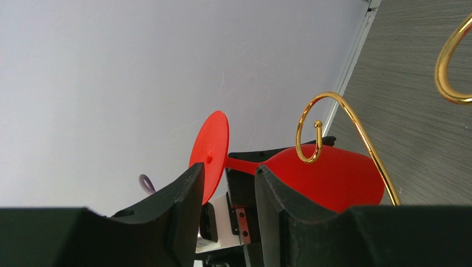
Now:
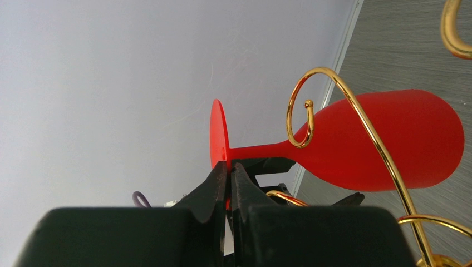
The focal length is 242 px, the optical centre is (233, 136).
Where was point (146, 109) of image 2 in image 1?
[156, 113]
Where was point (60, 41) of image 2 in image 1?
[81, 45]
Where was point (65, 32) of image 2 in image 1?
[86, 36]
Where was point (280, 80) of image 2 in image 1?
[287, 92]
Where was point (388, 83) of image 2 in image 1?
[393, 102]
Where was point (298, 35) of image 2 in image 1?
[308, 50]
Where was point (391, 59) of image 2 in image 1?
[396, 79]
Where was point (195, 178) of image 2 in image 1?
hidden
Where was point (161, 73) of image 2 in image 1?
[174, 79]
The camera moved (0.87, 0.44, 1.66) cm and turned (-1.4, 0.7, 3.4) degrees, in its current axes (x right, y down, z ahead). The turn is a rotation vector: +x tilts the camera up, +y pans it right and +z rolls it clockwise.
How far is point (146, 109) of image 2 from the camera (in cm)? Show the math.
Match in image 1: (156, 113)
Lens distortion: small
With the camera's turn undone = (156, 113) rotated by (1.4, -0.7, -3.4) degrees = (151, 112)
Disparity in x = 151 - 146 = 5 px, too small to triangulate
Depth by eye ~ 59.0 cm
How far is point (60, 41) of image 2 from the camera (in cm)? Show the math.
Match in image 1: (81, 45)
Lens distortion: small
With the camera's turn undone = (81, 45) rotated by (1.4, -0.7, -3.4) degrees = (70, 47)
Disparity in x = 70 - 60 = 10 px
Pixels from centre = 70 - 233 = -163 px
Depth = (focal length * move right - pixels from centre * move ahead) / disparity = (242 * 0.87 - (-163) * 1.66) / 10 = (210.54 - (-270.58)) / 10 = 481.12 / 10 = 48.1 cm
